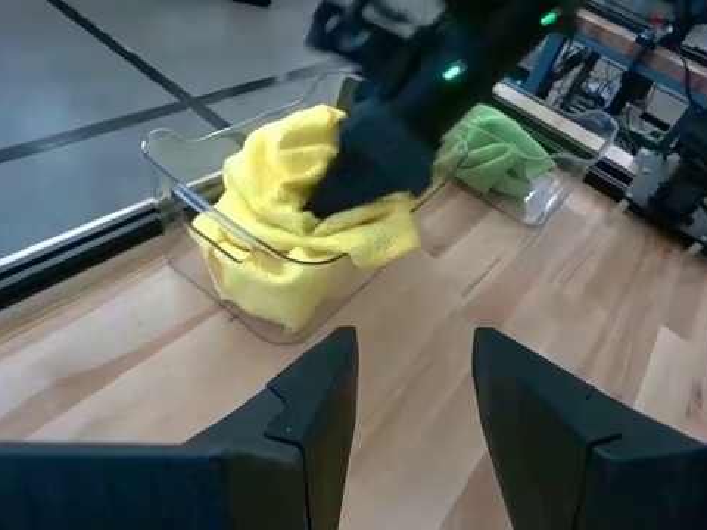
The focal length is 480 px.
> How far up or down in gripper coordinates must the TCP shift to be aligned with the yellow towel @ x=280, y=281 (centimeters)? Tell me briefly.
Move the gripper 6.3 cm down.
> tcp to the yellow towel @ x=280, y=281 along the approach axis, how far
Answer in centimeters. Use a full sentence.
The approach depth from the fingertips to the yellow towel @ x=280, y=281 is about 20.5 cm.
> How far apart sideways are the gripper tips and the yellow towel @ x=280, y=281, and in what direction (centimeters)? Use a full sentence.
Centering the tool tip on the yellow towel @ x=280, y=281 calls for a sideways translation of 7.6 cm left.
